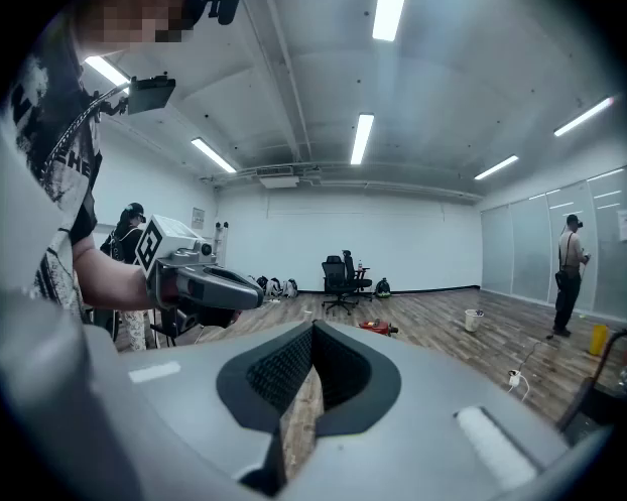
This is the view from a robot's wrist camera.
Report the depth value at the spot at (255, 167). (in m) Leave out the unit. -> 3.05
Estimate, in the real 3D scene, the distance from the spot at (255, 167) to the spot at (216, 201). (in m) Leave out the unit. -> 2.19
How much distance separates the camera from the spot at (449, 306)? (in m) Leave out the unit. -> 2.42
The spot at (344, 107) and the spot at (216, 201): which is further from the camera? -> spot at (216, 201)
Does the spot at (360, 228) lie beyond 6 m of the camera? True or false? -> false
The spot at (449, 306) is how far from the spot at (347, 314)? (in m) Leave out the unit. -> 2.18
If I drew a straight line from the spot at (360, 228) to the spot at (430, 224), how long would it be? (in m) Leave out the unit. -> 2.11
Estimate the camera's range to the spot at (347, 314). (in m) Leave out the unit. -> 2.65
